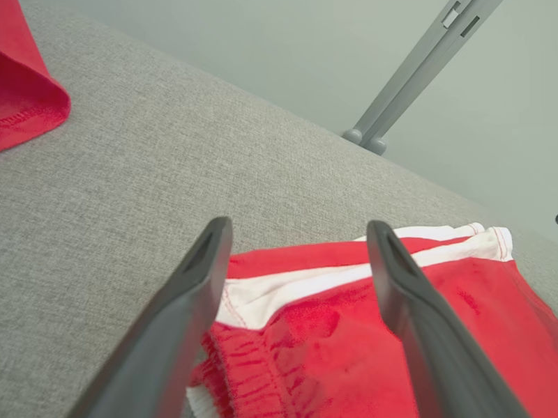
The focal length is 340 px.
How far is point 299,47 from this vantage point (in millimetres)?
487

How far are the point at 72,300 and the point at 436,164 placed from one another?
0.68 metres

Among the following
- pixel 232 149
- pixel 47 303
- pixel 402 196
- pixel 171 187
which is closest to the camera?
pixel 47 303

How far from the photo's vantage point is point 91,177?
6.59 inches

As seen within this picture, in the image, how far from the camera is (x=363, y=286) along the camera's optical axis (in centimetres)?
19.1

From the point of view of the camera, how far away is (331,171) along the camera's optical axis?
275 mm

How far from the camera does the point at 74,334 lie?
0.12 meters

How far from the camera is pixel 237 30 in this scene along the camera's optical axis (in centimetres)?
45.4

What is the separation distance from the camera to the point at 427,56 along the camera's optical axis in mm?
515

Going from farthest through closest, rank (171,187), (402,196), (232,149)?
(402,196)
(232,149)
(171,187)

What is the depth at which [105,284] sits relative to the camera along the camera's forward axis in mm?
139

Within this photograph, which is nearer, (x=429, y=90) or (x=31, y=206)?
(x=31, y=206)

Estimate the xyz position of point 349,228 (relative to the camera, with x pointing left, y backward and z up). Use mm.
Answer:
(-48, -234, -14)

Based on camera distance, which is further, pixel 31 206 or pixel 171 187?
pixel 171 187

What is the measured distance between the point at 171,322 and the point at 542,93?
0.70m

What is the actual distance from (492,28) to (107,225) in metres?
0.57

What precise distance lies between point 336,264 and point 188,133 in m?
0.12

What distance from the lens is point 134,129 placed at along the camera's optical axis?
20.0 centimetres

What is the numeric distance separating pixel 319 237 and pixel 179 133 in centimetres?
10.9

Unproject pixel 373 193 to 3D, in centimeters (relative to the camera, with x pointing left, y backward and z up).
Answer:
(-7.8, -28.2, 1.3)

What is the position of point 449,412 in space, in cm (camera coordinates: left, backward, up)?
(-3.2, -6.1, -3.8)

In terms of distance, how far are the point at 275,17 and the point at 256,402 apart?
0.46 metres

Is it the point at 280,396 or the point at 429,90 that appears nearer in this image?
the point at 280,396
